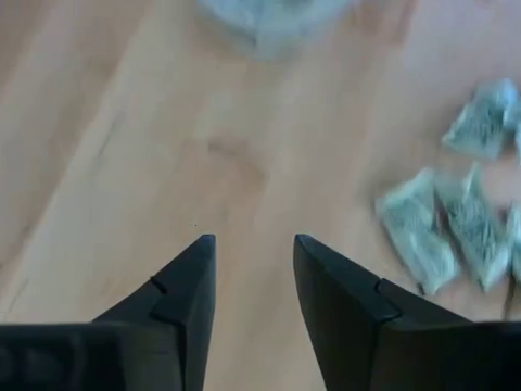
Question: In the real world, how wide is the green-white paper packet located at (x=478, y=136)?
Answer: about 2.6 cm

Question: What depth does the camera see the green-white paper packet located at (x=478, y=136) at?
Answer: about 17.9 cm

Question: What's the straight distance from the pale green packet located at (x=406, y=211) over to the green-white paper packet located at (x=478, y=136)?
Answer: about 5.7 cm

